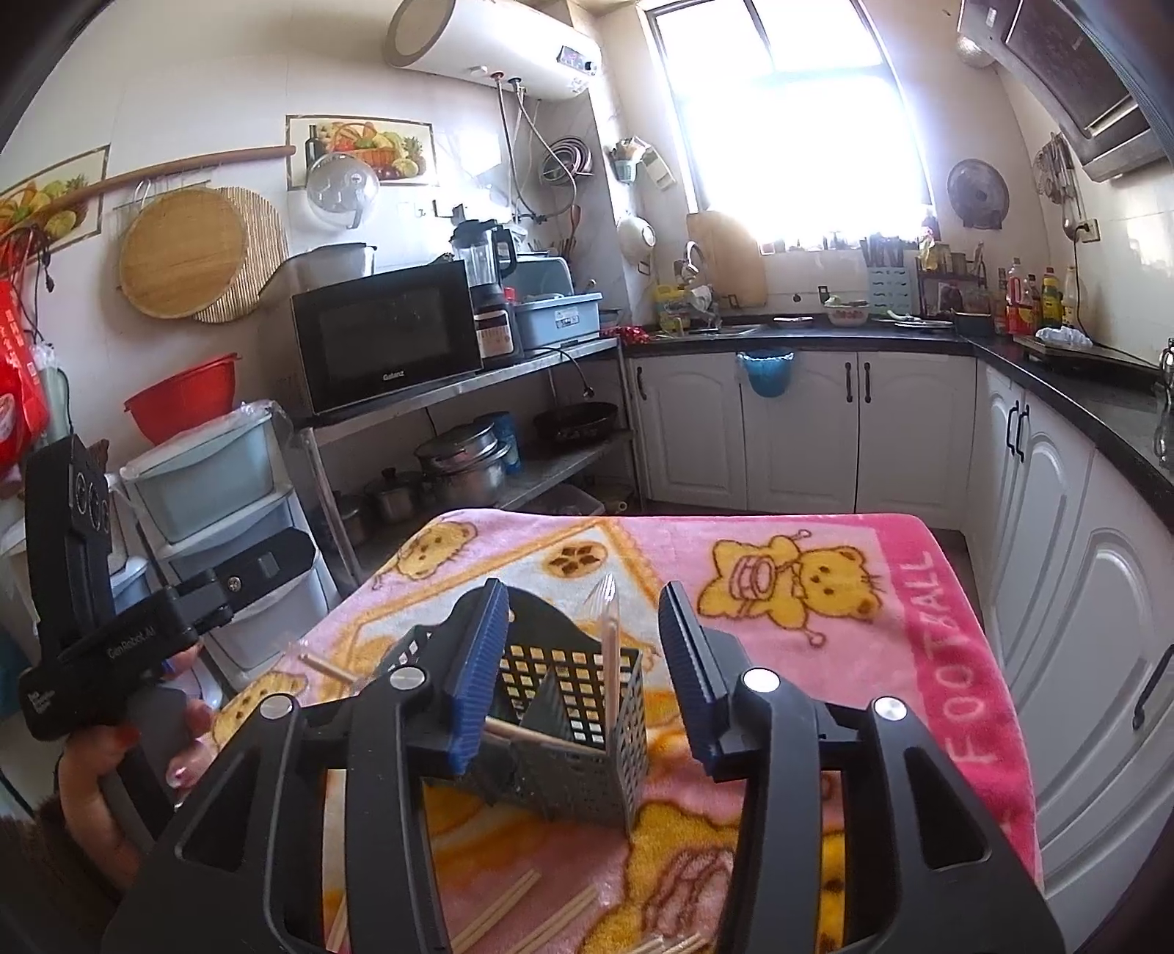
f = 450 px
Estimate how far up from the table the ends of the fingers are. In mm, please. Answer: I'd estimate 231 mm.
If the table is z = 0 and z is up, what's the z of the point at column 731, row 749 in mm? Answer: It's 245 mm up.
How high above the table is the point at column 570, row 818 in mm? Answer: It's 0 mm up.
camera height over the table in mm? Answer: It's 310 mm up.
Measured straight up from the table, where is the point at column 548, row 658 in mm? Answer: Its height is 106 mm.
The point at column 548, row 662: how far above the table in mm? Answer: Its height is 102 mm.
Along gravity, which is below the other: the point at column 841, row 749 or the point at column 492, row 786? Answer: It's the point at column 492, row 786.
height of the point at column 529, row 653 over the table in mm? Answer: It's 109 mm up.
